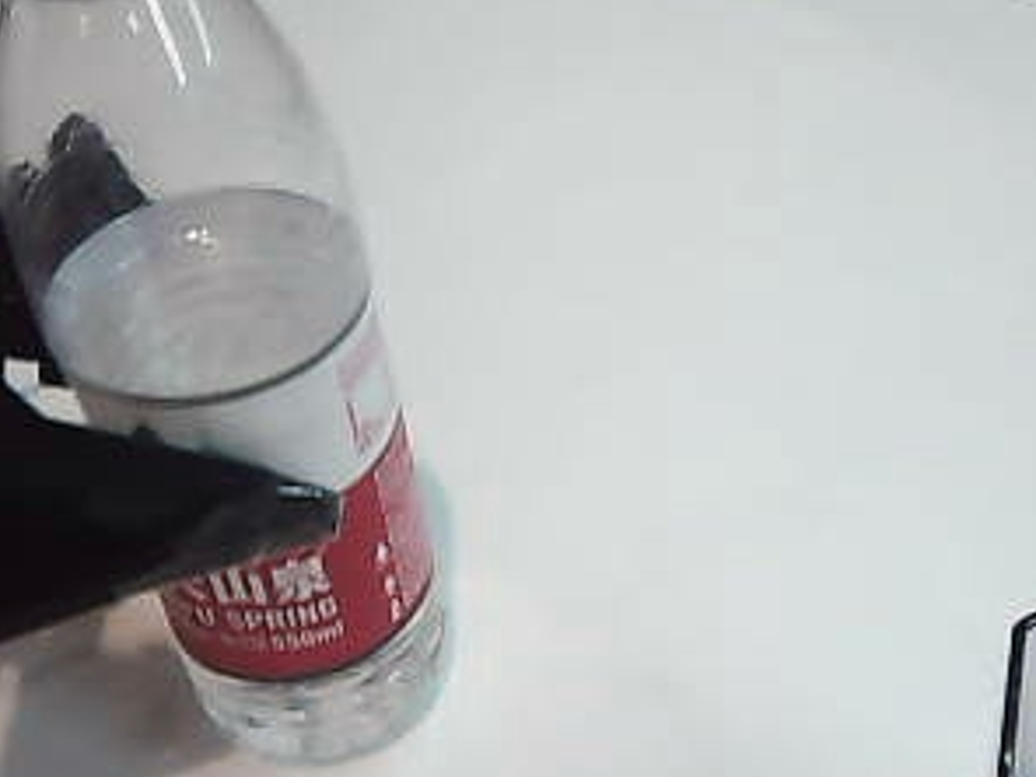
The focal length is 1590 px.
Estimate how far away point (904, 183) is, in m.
0.527
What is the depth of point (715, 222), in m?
0.520
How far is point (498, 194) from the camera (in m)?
0.537
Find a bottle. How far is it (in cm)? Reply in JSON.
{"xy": [173, 176], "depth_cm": 25.3}
